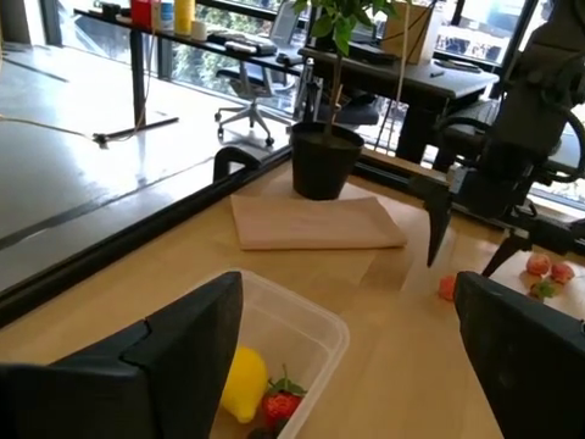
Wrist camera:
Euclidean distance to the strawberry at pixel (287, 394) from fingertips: 215 mm
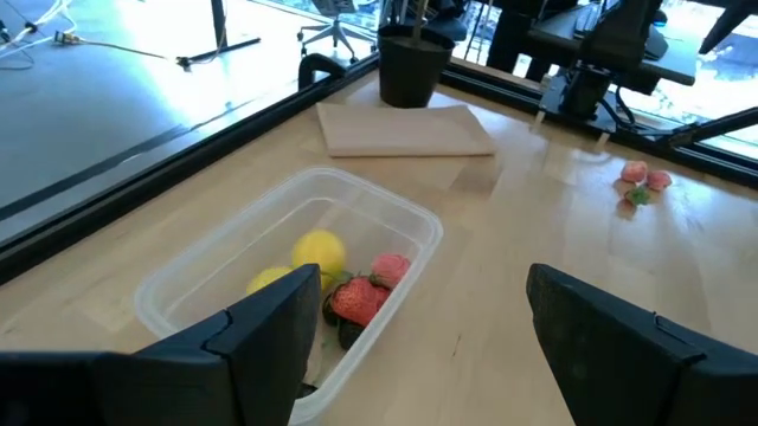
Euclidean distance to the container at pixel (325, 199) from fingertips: 211 mm
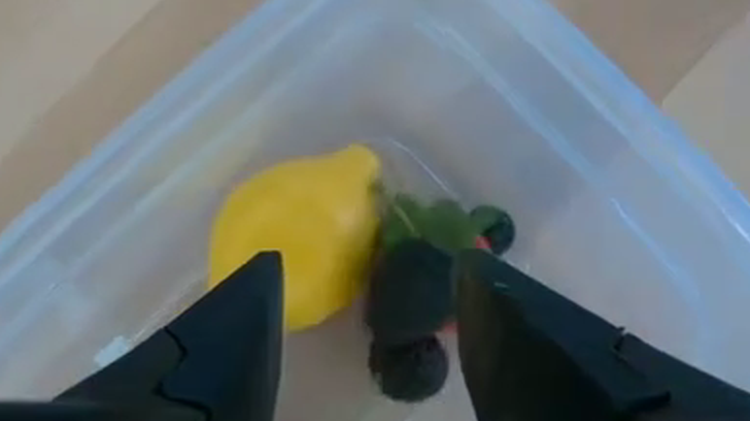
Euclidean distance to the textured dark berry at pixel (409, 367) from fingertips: 62 mm
